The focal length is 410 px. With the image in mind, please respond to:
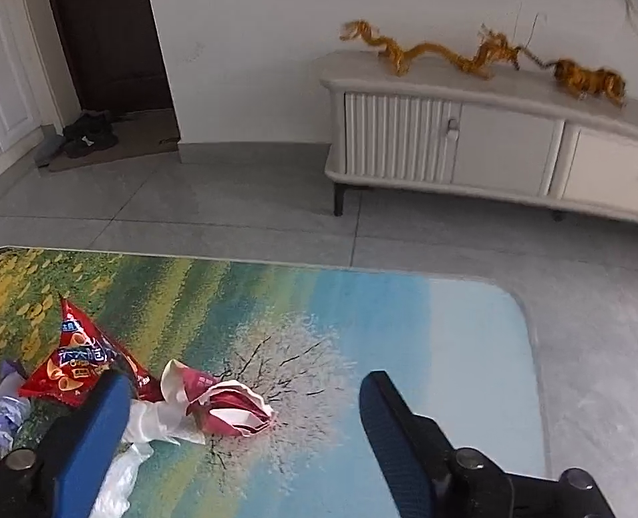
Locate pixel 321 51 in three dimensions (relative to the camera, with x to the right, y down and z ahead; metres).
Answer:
(0.028, -0.631, 1.145)

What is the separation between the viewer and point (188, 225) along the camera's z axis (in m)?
1.20

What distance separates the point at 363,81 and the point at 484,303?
2.513ft

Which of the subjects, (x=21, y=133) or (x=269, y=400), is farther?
(x=21, y=133)

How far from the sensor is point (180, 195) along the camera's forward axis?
1332 millimetres

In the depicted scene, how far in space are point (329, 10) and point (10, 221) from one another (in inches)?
56.43

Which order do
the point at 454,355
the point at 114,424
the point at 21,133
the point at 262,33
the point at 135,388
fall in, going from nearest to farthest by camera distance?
the point at 114,424 → the point at 135,388 → the point at 454,355 → the point at 262,33 → the point at 21,133

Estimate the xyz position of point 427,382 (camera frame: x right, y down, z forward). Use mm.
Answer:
(74, 80, 259)

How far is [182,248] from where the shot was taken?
43.70 inches

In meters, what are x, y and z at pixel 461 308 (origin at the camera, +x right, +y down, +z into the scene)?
(0.112, 0.037, 0.306)

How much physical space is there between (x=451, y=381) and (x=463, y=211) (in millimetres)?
1042

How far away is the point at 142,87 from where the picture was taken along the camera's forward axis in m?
1.96

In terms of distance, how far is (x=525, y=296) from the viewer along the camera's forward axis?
0.94 meters

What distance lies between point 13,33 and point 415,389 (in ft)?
8.14

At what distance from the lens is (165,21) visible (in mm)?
1151

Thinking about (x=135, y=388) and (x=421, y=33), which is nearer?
(x=135, y=388)

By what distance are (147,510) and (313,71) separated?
49.14 inches

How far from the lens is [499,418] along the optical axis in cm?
23.5

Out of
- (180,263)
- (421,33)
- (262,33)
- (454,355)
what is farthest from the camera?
(262,33)

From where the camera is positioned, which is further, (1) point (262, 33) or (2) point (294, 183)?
(2) point (294, 183)

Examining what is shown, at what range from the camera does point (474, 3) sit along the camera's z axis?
3.093 ft

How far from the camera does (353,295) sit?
1.049 feet

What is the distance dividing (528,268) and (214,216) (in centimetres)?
92.5
